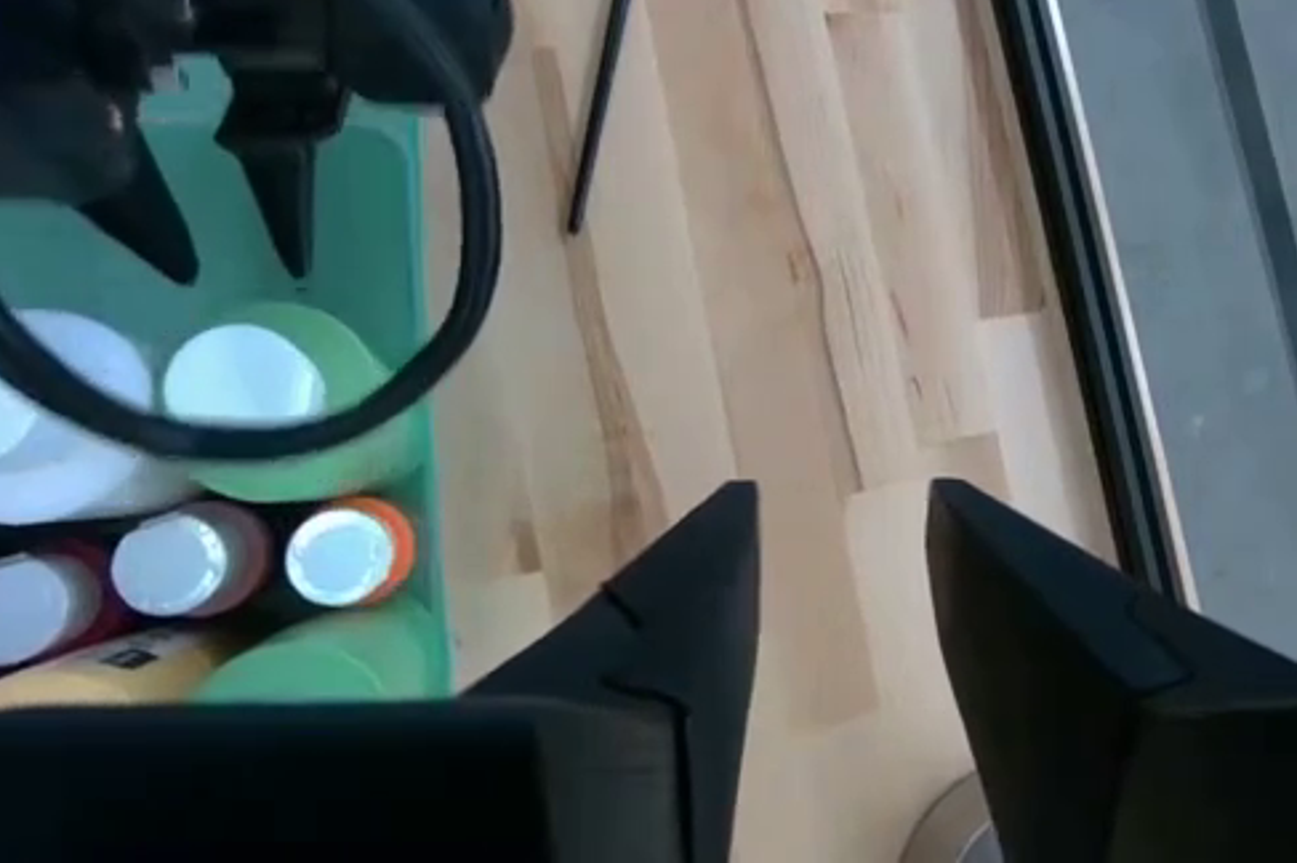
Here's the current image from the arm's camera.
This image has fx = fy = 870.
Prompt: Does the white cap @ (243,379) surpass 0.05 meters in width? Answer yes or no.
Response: no

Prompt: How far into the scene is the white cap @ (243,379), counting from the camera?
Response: around 18.5 centimeters

